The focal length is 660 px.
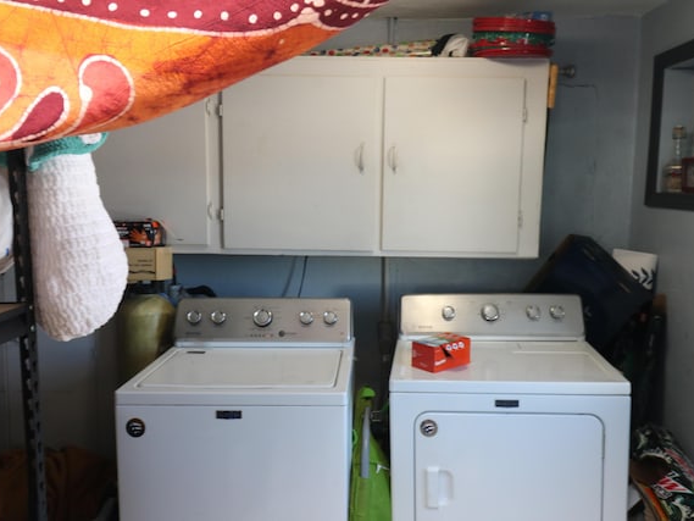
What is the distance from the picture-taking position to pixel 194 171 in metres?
2.48

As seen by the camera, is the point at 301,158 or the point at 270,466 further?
the point at 301,158

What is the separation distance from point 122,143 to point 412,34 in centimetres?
123

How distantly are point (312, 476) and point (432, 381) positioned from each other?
0.46 m

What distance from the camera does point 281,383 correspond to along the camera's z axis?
2.04 m

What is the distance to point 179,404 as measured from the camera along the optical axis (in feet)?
6.49

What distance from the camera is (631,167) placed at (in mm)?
2732

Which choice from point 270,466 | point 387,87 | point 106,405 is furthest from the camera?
point 106,405

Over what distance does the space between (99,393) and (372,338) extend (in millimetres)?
1221

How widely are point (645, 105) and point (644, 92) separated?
0.06m

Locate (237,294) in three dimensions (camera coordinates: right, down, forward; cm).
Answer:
(-48, 15, 290)

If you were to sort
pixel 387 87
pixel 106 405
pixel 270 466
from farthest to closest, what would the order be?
pixel 106 405 > pixel 387 87 > pixel 270 466

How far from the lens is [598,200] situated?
109 inches

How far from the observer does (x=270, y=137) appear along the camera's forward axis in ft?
8.00

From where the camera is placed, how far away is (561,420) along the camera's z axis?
199cm

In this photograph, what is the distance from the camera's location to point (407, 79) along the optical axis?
94.5 inches

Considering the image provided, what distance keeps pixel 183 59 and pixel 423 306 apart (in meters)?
1.96

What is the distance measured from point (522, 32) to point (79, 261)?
188 centimetres

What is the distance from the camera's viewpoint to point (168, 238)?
2.53 meters

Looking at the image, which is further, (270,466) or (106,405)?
(106,405)

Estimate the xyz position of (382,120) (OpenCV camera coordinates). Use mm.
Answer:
(129, -512, 2422)

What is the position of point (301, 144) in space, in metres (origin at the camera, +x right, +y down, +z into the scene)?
(-0.16, -0.42, 2.44)
